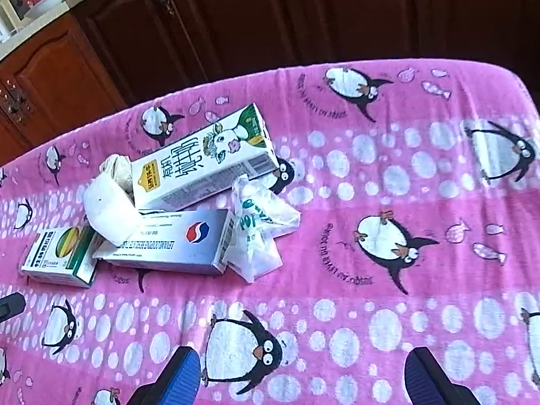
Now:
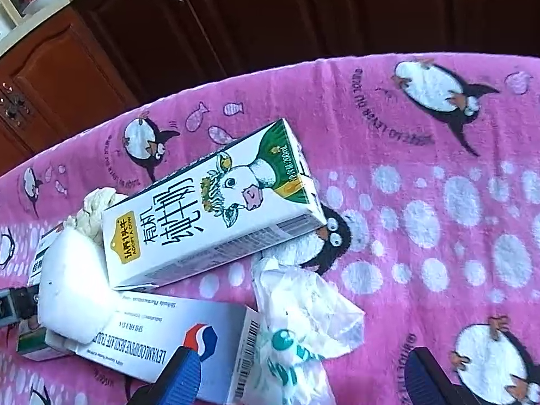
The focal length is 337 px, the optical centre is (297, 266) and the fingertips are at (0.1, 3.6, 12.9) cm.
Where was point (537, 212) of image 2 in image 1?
[415, 151]
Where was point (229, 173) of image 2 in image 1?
[220, 134]
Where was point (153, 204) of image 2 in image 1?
[170, 154]
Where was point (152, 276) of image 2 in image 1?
[166, 200]
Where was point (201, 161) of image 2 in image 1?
[203, 128]
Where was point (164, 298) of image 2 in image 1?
[173, 213]
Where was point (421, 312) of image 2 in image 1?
[336, 212]
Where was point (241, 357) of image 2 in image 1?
[223, 239]
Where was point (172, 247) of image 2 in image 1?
[182, 178]
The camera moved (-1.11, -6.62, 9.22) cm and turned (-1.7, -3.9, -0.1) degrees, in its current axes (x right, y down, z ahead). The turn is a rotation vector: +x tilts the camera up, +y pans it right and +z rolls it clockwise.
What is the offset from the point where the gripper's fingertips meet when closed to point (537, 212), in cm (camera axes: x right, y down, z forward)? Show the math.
Same point in image 1: (415, 151)
Lens distortion: too large to triangulate
Depth by eye ~ 13.0 cm
Right of the camera ~ 11.5 cm
Down from the camera ~ -2.6 cm
From the fingertips = (right, down, depth) - fingertips = (11.5, -2.6, 13.0) - (0.1, 3.6, 12.9) = (11.4, -6.2, 0.1) cm
Between the fingers? no
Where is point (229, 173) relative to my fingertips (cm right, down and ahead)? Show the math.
Same point in image 1: (220, 134)
Lens distortion: too large to triangulate
Depth by eye ~ 14.8 cm
Right of the camera ~ -3.1 cm
Down from the camera ~ -4.2 cm
From the fingertips = (right, down, depth) - fingertips = (-3.1, -4.2, 14.8) - (0.1, 3.6, 12.9) = (-3.2, -7.8, 1.9) cm
Between the fingers? no
